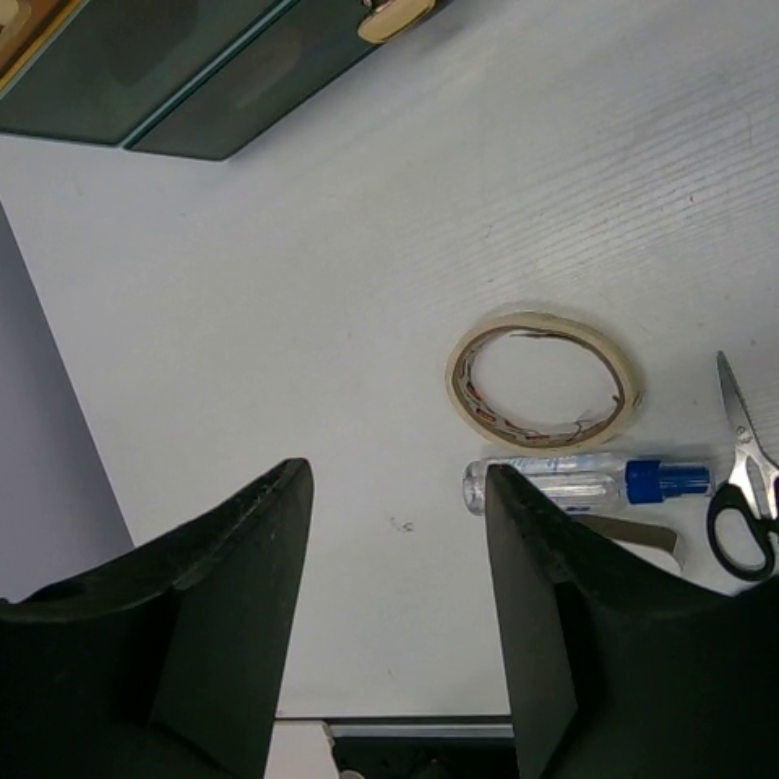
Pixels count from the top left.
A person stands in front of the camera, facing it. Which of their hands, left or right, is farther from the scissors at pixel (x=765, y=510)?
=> right
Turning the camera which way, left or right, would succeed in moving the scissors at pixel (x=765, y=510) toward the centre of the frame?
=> right
